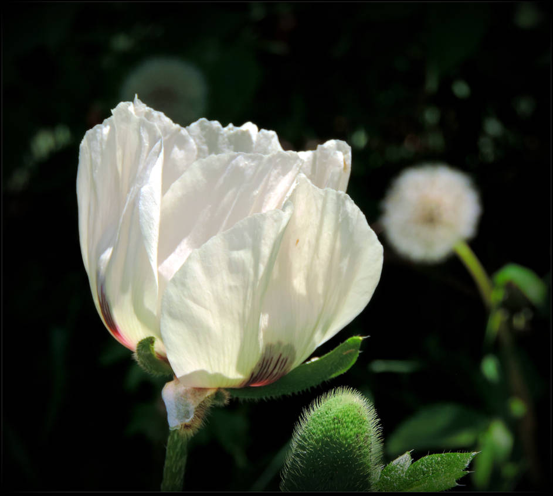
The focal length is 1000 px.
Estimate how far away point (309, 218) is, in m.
0.315
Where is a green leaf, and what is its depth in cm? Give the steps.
Pixel: (306, 373)
Edge pixels: (233, 397), (358, 351)
Size in the image = sqrt((358 - 233)**2 + (397 - 351)**2) = 133 px
True size ~ 4.2 cm
Depth = focal length * true size / size in the image = 1000 * 4.2 / 133 = 31.6 cm
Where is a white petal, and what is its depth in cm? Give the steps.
Pixel: (121, 222)
Edge pixels: (118, 106), (128, 346)
Size in the image = sqrt((128 - 118)**2 + (346 - 106)**2) = 240 px
True size ~ 8.0 cm
Depth = focal length * true size / size in the image = 1000 * 8.0 / 240 = 33.3 cm
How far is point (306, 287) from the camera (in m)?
0.322
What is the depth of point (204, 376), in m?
0.312
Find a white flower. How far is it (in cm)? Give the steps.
Pixel: (220, 243)
Edge pixels: (79, 171), (356, 314)
Size in the image = sqrt((356 - 79)**2 + (314 - 171)**2) = 312 px
True size ~ 10.0 cm
Depth = focal length * true size / size in the image = 1000 * 10.0 / 312 = 32.1 cm
